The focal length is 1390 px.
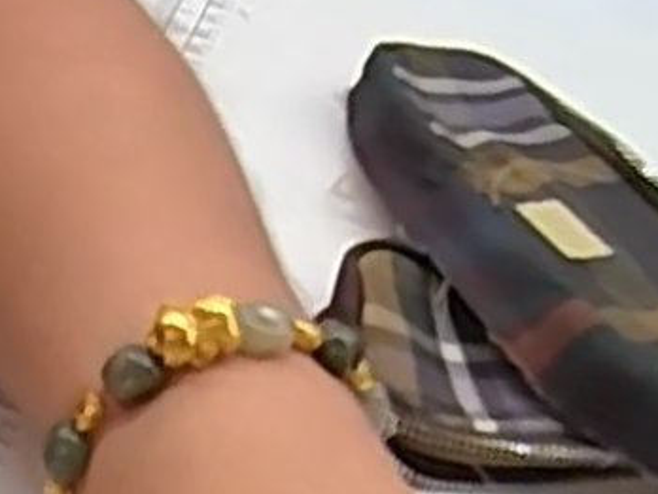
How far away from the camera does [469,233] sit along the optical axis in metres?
0.366

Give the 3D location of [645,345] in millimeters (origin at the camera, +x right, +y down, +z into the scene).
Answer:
(73, 22, 338)

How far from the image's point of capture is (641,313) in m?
0.352

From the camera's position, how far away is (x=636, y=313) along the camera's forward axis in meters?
0.350

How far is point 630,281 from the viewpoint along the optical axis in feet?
1.195

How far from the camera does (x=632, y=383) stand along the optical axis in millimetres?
326

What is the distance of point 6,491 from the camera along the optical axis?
0.301m

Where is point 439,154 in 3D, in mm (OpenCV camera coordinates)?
(30, -26, 391)

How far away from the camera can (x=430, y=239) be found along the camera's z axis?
36.5cm

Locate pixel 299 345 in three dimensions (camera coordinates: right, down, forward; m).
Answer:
(-0.006, 0.018, 0.258)

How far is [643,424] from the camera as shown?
32.4 cm

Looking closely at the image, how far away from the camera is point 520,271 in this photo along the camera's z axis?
0.355 m
